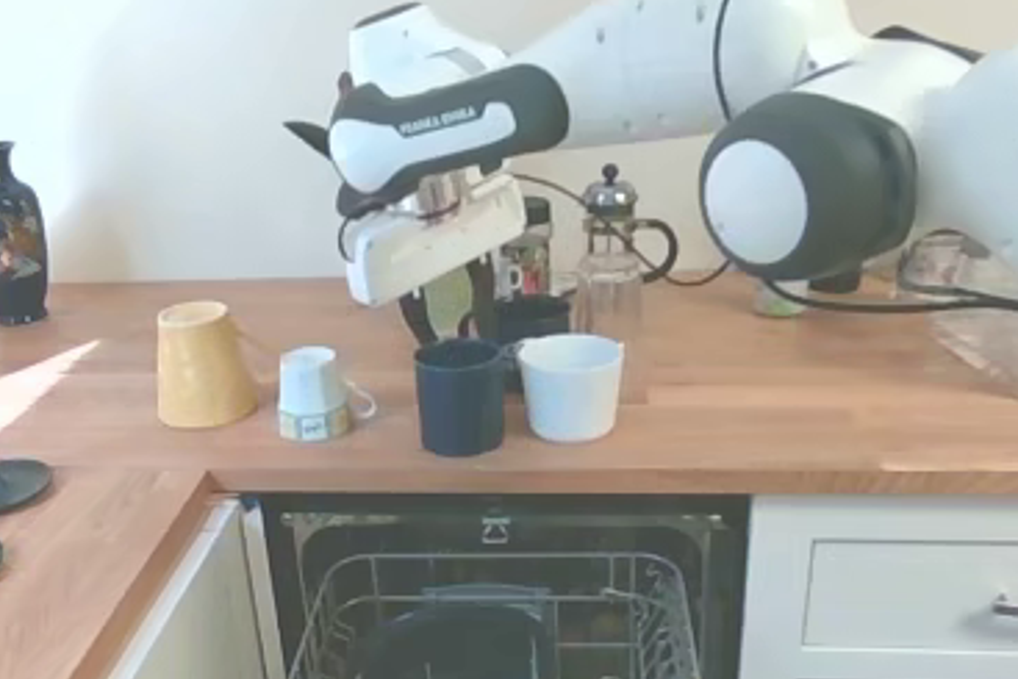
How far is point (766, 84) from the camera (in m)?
0.658
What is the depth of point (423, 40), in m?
0.948
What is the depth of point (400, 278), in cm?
107.1
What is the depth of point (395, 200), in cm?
91.4
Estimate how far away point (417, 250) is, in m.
1.071
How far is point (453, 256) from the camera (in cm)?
109.7
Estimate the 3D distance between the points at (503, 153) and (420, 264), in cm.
28.7
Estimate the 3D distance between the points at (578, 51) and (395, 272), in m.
0.360
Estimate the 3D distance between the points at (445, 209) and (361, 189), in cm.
16.2
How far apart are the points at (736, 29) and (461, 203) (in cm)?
45.3
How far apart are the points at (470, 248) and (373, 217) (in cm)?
11.3
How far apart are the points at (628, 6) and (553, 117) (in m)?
0.084
